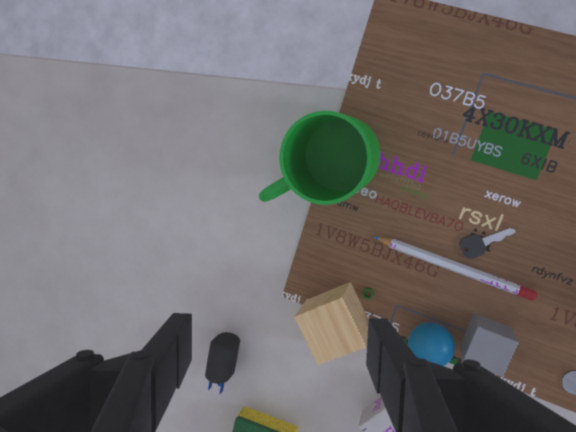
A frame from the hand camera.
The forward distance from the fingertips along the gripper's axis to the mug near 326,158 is 0.275 m.
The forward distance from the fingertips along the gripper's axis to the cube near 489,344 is 0.209 m.
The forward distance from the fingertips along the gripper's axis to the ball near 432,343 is 0.218 m.
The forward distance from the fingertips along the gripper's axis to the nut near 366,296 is 0.267 m.
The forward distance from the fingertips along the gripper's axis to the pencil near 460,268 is 0.239 m.
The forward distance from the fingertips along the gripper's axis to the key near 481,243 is 0.239 m.
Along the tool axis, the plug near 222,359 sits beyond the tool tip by 0.273 m.
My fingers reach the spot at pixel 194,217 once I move 0.090 m left, 0.000 m up and 0.318 m forward.
